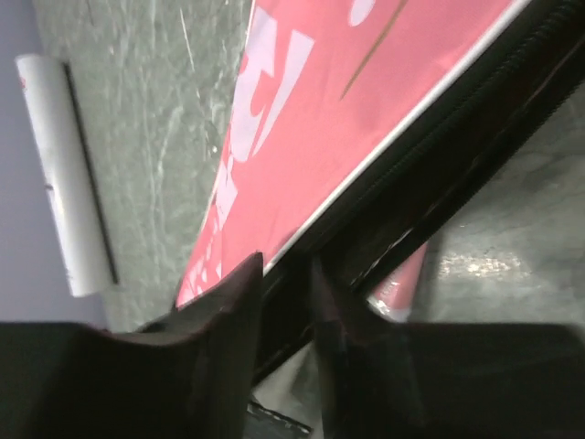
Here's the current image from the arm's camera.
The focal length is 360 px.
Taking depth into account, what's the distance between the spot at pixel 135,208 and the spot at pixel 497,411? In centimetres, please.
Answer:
about 52.8 centimetres
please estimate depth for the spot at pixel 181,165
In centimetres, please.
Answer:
about 38.4 centimetres
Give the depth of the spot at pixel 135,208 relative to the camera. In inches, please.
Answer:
about 19.6 inches
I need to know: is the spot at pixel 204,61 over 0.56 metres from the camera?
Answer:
no
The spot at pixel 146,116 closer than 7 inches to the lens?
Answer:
no
